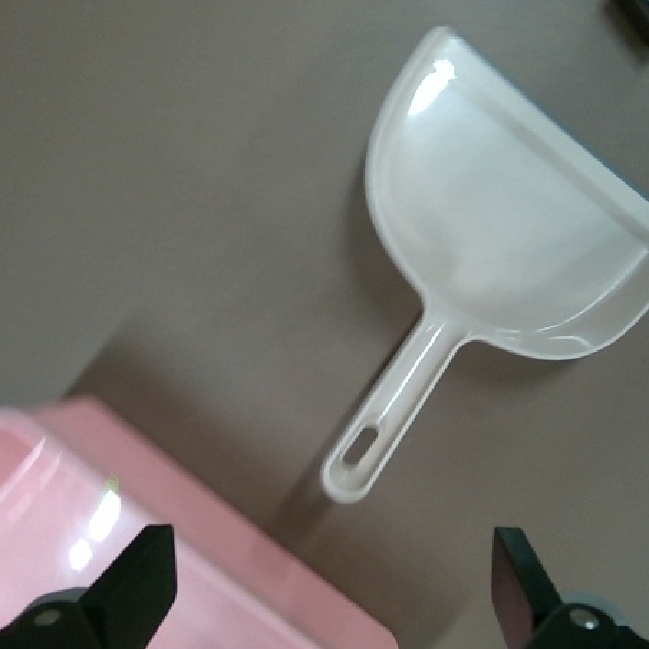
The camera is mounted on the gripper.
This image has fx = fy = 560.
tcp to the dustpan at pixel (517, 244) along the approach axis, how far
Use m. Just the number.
0.253
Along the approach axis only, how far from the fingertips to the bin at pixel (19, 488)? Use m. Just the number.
0.223
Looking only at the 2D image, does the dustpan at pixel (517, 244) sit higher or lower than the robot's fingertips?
higher
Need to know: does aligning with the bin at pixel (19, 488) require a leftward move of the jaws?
yes
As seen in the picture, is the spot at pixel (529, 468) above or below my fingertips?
above
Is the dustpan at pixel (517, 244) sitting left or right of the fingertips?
right
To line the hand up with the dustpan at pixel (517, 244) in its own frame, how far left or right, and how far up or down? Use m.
right by 0.118, up by 0.118
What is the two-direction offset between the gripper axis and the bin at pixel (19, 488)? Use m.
left by 0.238, down by 0.056
